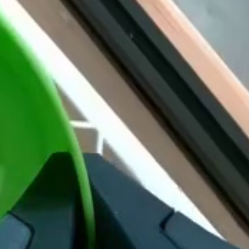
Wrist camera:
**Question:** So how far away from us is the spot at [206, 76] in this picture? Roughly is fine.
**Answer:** 20cm

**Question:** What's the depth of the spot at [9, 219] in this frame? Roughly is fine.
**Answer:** 7cm

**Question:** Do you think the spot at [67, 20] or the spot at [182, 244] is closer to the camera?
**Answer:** the spot at [182, 244]

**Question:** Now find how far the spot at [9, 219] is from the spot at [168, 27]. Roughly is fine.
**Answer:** 15cm

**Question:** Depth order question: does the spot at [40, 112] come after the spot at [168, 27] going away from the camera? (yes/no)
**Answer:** no

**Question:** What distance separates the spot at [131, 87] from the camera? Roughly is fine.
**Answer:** 20cm

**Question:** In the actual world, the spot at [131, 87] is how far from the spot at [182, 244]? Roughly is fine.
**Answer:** 13cm

